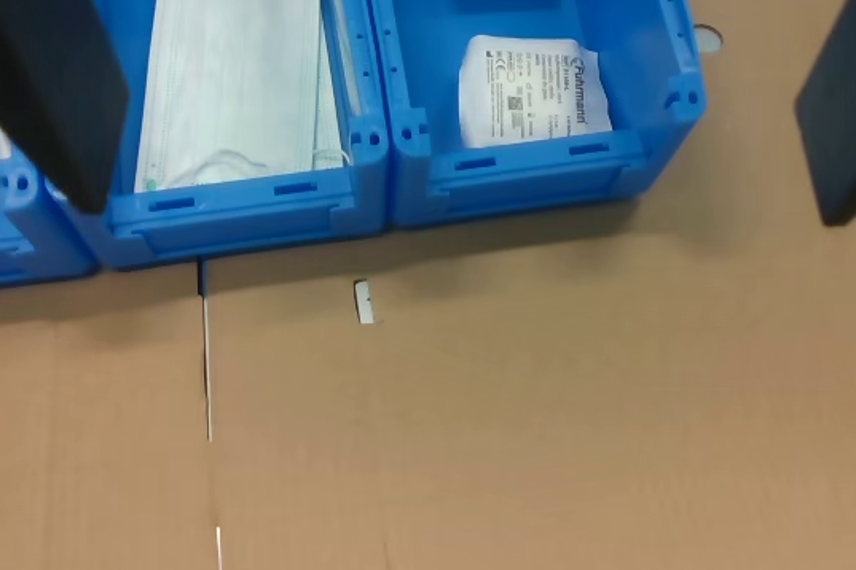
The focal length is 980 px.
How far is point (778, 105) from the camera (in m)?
0.606
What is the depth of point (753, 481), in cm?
47.1
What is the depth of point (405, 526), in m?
0.452
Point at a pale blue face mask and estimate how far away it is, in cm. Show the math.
Position in the image: (233, 45)
Edge pixels: (150, 53), (327, 53)
Size in the image = 327 - 150 = 177 px
Physical size: about 9.9 cm
Distance from the camera = focal length * physical size / size in the image = 980 * 9.9 / 177 = 54.8 cm
